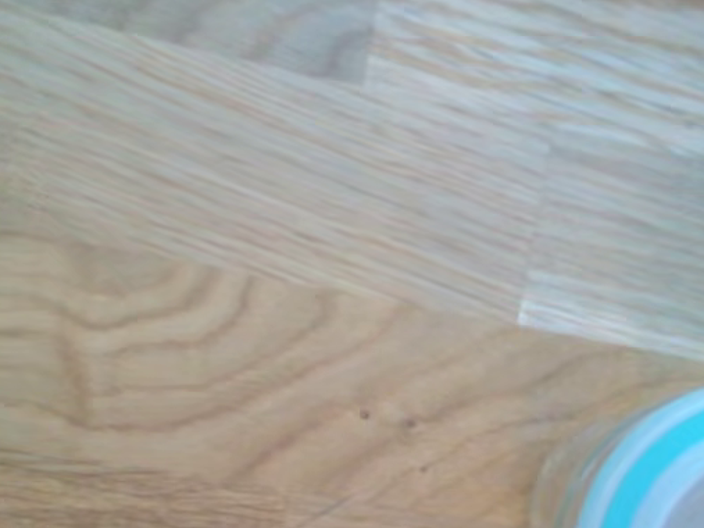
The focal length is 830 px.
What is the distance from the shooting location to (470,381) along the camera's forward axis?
0.214 metres

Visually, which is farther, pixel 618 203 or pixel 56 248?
pixel 618 203

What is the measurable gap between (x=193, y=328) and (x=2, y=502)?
0.061 m

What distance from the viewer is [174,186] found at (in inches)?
8.00

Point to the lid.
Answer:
(650, 505)

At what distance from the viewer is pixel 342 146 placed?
0.209m

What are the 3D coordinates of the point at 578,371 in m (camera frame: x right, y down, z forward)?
(0.059, 0.028, 0.218)

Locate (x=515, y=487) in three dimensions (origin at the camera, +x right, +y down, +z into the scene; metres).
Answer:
(0.042, 0.057, 0.215)

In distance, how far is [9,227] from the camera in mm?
198

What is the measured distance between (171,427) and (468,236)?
3.48 inches

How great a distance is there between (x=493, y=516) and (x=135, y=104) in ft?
0.449

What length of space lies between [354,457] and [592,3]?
0.131 metres

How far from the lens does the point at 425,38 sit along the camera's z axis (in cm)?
21.2

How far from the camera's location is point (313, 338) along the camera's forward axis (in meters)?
0.208

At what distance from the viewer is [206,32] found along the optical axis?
204mm

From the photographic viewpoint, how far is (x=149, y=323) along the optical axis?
0.663 feet
